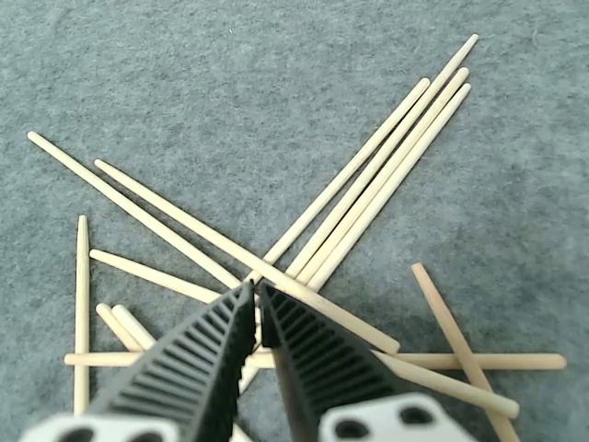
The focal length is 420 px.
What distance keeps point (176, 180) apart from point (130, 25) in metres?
0.121

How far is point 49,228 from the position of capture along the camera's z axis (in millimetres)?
196

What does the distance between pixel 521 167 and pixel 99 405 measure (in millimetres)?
183

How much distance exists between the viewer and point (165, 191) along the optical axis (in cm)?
19.6

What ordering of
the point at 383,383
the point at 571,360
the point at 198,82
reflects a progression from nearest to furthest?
the point at 383,383
the point at 571,360
the point at 198,82

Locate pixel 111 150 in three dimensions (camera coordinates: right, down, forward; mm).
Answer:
(-88, -33, 213)

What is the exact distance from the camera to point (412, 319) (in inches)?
6.38

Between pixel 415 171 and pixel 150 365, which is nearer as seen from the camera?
pixel 150 365

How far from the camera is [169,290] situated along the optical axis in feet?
0.571

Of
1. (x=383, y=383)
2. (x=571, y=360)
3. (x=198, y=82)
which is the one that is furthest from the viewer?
(x=198, y=82)

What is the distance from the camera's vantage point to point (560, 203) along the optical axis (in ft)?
0.580

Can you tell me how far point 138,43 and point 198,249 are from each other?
0.142m

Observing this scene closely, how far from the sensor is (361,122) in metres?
0.202

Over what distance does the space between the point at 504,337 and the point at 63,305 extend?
0.581ft

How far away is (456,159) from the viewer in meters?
0.187

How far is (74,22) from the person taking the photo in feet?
0.866

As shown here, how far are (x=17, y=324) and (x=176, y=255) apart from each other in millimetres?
72

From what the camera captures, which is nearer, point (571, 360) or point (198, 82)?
point (571, 360)

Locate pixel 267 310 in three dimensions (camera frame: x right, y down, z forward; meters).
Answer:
(-0.005, 0.026, 0.115)

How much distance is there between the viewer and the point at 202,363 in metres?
0.092

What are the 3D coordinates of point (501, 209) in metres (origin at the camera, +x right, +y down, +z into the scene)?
(0.091, -0.003, 0.177)

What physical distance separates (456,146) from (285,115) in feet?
0.268

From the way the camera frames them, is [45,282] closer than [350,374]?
No
